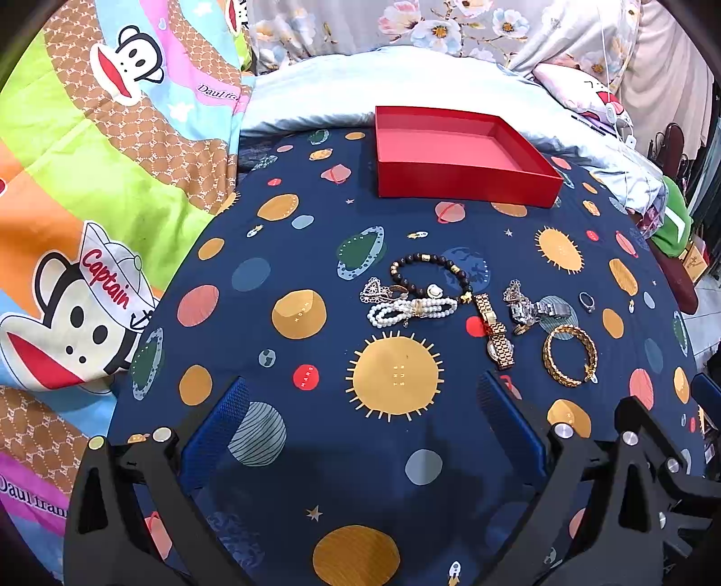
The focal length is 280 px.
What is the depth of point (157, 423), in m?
0.165
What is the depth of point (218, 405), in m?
0.084
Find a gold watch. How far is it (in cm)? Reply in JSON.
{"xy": [496, 336], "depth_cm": 19.9}
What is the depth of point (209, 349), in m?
0.208
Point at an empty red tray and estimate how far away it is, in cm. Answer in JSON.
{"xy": [464, 180], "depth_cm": 28.1}
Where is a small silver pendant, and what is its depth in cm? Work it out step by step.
Pixel: (376, 290)
Edges: (362, 290), (391, 290)
Size in the image = 391 - 362 = 29 px
Actual size ~ 2.4 cm
Distance from the camera = focal length * actual size / size in the image = 280 * 2.4 / 29 = 23.2 cm
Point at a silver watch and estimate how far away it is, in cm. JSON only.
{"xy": [536, 308], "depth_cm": 20.0}
